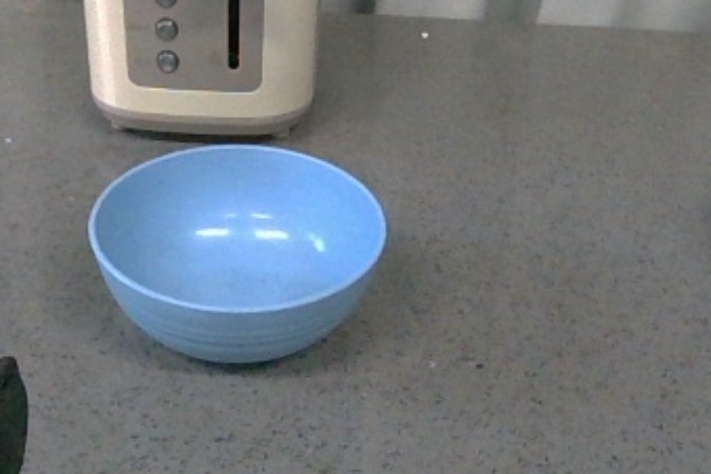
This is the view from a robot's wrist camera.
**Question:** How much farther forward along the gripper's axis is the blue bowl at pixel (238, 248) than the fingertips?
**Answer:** 296 millimeters

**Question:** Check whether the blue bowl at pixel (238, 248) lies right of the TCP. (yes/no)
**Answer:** No

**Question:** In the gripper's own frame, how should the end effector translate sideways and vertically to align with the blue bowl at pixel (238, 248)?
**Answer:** 35 millimeters left, then 167 millimeters down

